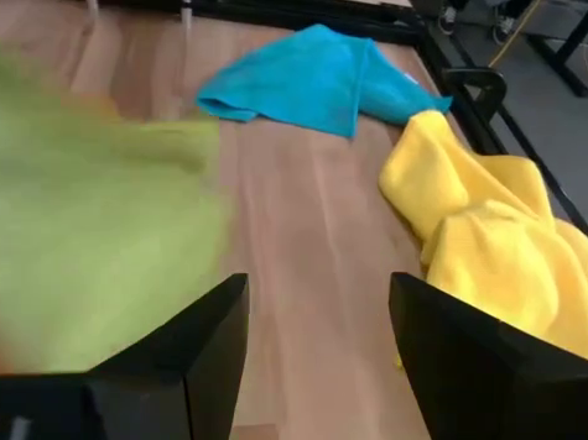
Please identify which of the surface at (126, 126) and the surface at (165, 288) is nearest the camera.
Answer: The surface at (165, 288)
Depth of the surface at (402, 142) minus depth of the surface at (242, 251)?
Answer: ~8.7 centimeters
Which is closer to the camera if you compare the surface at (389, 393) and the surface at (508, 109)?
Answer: The surface at (389, 393)
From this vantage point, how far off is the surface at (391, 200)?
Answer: ~35.3 centimeters
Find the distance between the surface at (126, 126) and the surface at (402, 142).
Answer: ~24.8 centimeters
